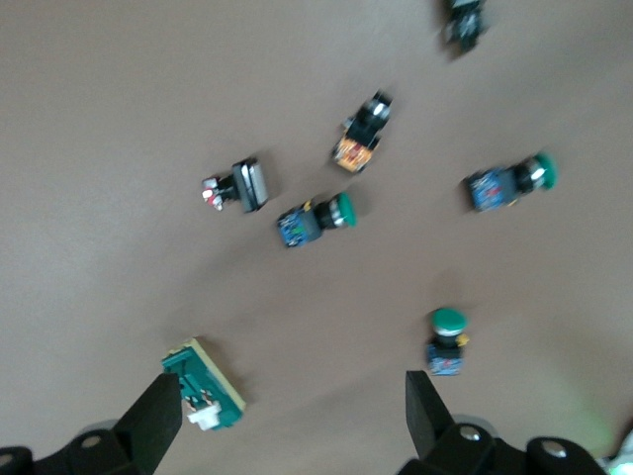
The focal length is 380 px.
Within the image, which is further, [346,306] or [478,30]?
[346,306]

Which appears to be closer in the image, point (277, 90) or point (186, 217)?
point (277, 90)

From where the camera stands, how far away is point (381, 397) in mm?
503

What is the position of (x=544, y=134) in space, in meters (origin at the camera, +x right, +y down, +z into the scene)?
(0.228, -0.106, 0.383)

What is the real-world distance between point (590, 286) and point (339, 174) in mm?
321

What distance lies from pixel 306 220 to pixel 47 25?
1.010 feet

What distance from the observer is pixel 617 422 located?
1.664 ft

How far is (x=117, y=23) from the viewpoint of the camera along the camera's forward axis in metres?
0.359

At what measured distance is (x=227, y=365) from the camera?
19.33 inches

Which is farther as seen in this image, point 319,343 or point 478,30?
point 319,343

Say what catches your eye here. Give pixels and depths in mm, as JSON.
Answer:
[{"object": "switch", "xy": [204, 400], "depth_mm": 467}]

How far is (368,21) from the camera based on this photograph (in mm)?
353

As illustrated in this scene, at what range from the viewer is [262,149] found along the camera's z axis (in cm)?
39.6

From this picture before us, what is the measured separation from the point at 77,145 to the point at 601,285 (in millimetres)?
603

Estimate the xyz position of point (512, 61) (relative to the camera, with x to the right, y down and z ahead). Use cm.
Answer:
(18.5, -16.9, 36.1)

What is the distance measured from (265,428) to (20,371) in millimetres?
335

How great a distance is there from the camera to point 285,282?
44.8 centimetres

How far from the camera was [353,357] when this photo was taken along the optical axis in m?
0.482
